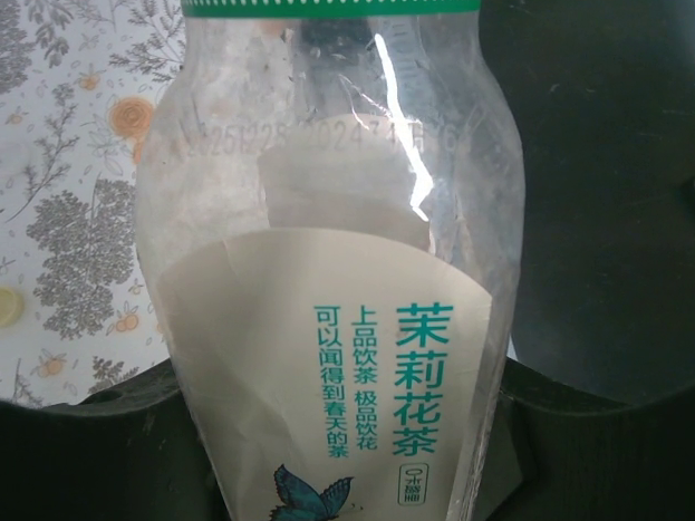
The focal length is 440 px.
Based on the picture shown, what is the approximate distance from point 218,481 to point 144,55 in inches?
16.48

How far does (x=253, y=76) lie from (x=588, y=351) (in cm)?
39.4

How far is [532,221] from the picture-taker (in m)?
0.397

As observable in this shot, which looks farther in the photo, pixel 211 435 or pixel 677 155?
pixel 677 155

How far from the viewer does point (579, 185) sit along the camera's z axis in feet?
1.355

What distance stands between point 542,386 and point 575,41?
50.3 centimetres

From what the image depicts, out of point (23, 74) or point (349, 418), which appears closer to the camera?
point (349, 418)

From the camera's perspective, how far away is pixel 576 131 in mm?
430

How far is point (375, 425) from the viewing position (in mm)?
67

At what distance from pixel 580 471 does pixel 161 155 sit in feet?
0.227

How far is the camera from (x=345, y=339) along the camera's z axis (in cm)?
5.7

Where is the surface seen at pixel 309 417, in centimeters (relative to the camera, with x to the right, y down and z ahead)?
(-0.6, 2.4, 6.6)

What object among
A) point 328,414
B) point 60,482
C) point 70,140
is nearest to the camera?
point 60,482

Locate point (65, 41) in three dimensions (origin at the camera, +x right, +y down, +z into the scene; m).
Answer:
(-0.255, -0.198, 0.388)

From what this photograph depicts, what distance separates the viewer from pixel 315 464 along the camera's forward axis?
0.072 m

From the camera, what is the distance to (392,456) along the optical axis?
2.81 inches

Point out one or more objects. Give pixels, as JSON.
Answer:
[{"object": "clear bottle", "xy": [336, 271]}]

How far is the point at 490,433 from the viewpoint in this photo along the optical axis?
0.076 m
